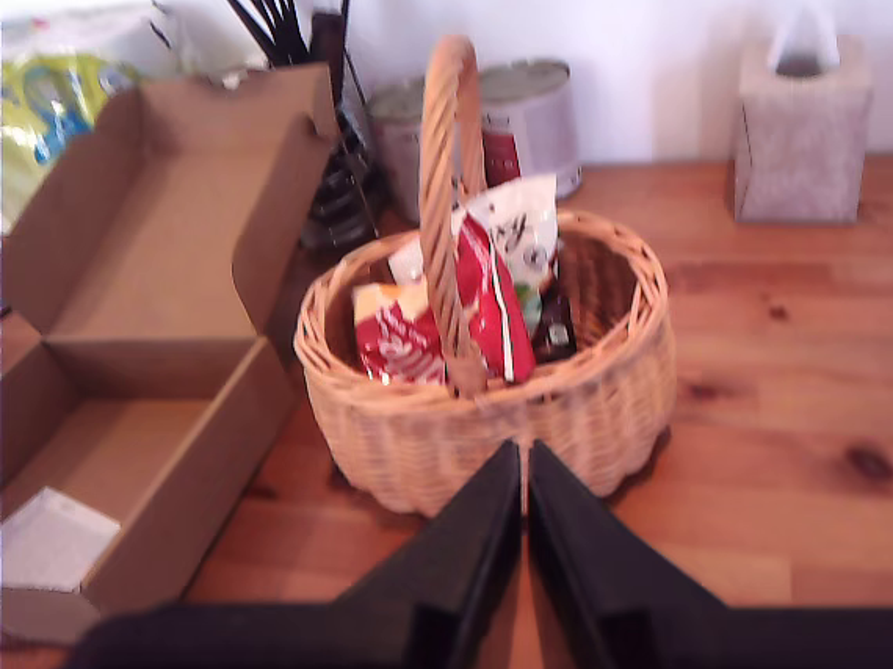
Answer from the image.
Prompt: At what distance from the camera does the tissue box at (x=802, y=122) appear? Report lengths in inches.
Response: 21.8 in

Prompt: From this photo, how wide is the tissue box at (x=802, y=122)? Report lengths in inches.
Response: 3.8 in

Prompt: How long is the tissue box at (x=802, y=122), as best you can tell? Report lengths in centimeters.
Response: 17.6 cm

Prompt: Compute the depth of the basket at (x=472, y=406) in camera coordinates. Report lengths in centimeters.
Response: 33.4 cm

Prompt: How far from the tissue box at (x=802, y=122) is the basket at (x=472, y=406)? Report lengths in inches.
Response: 15.0 in

